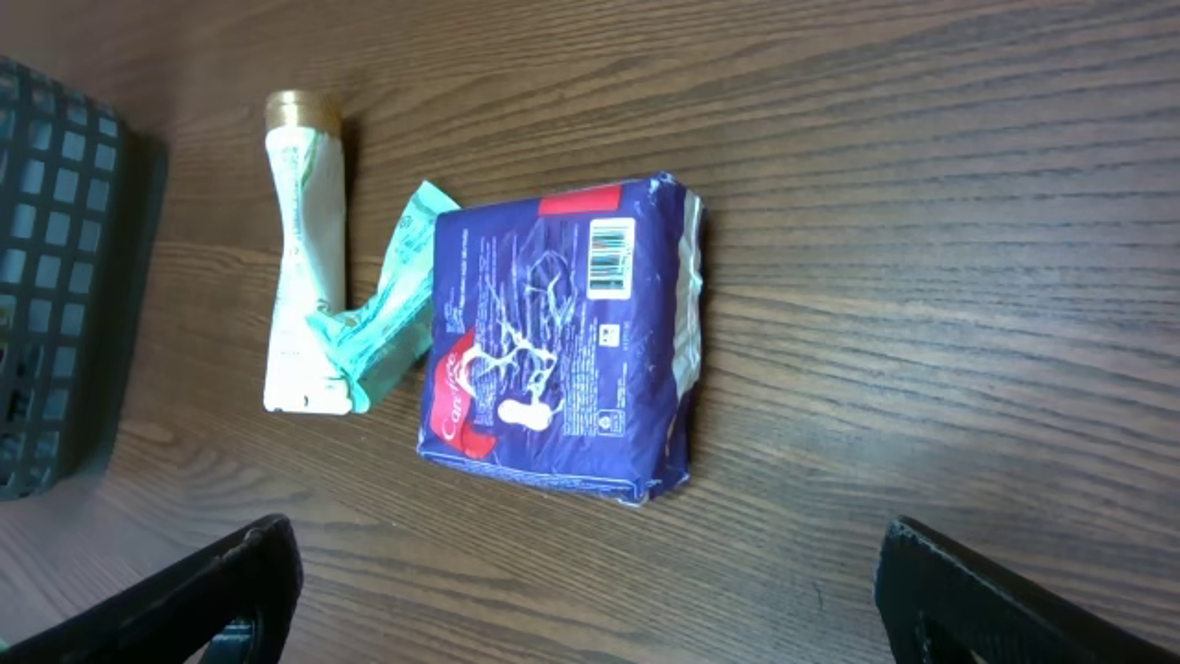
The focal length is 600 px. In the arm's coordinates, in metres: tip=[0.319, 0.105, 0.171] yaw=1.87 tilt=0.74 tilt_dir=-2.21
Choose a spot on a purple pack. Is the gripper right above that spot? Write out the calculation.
Purple pack: pixel (563, 367)
Spot straight below the gripper: (790, 469)
Error right in the picture ≈ -0.077 m
Error up in the picture ≈ 0.040 m
Picture right, in the arm's axes = (cos(yaw), sin(yaw)) = (cos(1.87), sin(1.87)) = (-0.295, 0.956)
Picture up, in the arm's axes = (-sin(yaw), cos(yaw)) = (-0.956, -0.295)
Move = error right * picture right + error up * picture up = -0.077 * (-0.295, 0.956) + 0.040 * (-0.956, -0.295) = (-0.016, -0.085) m
Goal = tip + move = (0.319, 0.105) + (-0.016, -0.085) = (0.303, 0.020) m
Distance to move = sqrt((-0.016)^2 + (-0.085)^2) = 0.086 m
Lined up (within 0.02 m)? 0.086 >= 0.02, so no
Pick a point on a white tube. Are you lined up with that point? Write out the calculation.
White tube: pixel (305, 388)
Spot straight below the gripper: (790, 469)
Error right in the picture ≈ -0.271 m
Error up in the picture ≈ 0.037 m
Picture right, in the arm's axes = (cos(yaw), sin(yaw)) = (cos(1.87), sin(1.87)) = (-0.295, 0.956)
Picture up, in the arm's axes = (-sin(yaw), cos(yaw)) = (-0.956, -0.295)
Move = error right * picture right + error up * picture up = -0.271 * (-0.295, 0.956) + 0.037 * (-0.956, -0.295) = (0.045, -0.270) m
Goal = tip + move = (0.319, 0.105) + (0.045, -0.270) = (0.364, -0.165) m
Distance to move = sqrt(0.045^2 + (-0.270)^2) = 0.274 m
Lined up (within 0.02 m)? 0.274 >= 0.02, so no
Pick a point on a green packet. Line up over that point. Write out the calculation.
Green packet: pixel (375, 338)
Spot straight below the gripper: (790, 469)
Error right in the picture ≈ -0.213 m
Error up in the picture ≈ 0.064 m
Picture right, in the arm's axes = (cos(yaw), sin(yaw)) = (cos(1.87), sin(1.87)) = (-0.295, 0.956)
Picture up, in the arm's axes = (-sin(yaw), cos(yaw)) = (-0.956, -0.295)
Move = error right * picture right + error up * picture up = -0.213 * (-0.295, 0.956) + 0.064 * (-0.956, -0.295) = (0.002, -0.223) m
Goal = tip + move = (0.319, 0.105) + (0.002, -0.223) = (0.321, -0.118) m
Distance to move = sqrt(0.002^2 + (-0.223)^2) = 0.223 m
Already lined up (within 0.02 m)? 0.223 >= 0.02, so no
